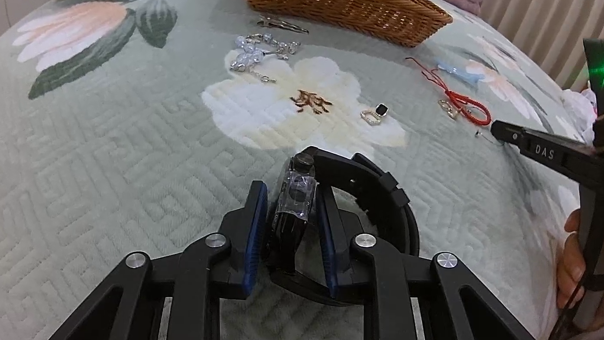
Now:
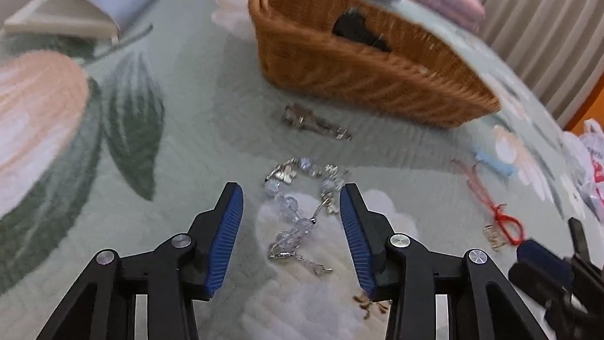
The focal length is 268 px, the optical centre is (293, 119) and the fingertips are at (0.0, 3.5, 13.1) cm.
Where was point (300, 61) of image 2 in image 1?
out of view
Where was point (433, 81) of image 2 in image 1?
out of view
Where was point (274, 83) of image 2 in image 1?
[254, 6]
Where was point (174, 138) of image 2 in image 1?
[182, 26]
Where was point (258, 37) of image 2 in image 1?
out of view
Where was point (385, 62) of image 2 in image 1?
out of view
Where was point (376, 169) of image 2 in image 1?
[325, 47]
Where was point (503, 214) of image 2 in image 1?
[460, 96]
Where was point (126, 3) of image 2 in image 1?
out of view
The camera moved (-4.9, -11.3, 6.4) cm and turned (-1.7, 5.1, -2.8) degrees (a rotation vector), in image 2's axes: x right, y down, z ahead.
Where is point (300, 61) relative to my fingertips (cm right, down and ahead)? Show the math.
Match in image 1: out of view, so can't triangulate
Depth ≈ 18.7 cm
Right of the camera = (x - centre x) × depth / focal length = (300 - 293) × 18.7 / 268 = 0.5 cm
Down from the camera = (y - centre y) × depth / focal length = (61 - 119) × 18.7 / 268 = -4.0 cm
From the fingertips = (right, down, depth) - fingertips = (0.5, -4.0, 18.7) - (0.0, 3.5, 13.1) = (0.5, -7.5, 5.6) cm
Between the fingers? no
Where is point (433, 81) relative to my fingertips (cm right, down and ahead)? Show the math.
Match in image 1: out of view, so can't triangulate
Depth ≈ 19.5 cm
Right of the camera ≈ 11.4 cm
Down from the camera ≈ -3.1 cm
From the fingertips = (right, down, depth) - fingertips = (11.4, -3.1, 19.5) - (0.0, 3.5, 13.1) = (11.4, -6.6, 6.4) cm
Between the fingers? no
